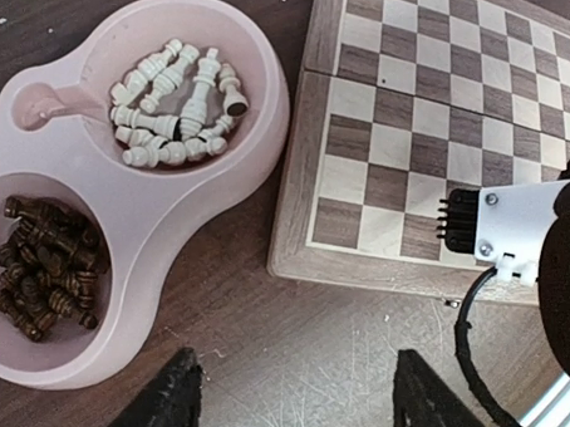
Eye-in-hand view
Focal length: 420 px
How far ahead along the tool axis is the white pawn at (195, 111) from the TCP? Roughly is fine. Approx. 20 cm.
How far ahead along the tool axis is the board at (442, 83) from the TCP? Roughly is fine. Approx. 25 cm.
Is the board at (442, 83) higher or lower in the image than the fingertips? Higher.
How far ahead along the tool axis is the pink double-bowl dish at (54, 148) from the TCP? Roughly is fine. Approx. 15 cm.
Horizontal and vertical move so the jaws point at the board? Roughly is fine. 11 cm to the right / 1 cm up.
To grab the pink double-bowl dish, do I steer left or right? Left.
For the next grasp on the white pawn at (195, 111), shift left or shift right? Left.
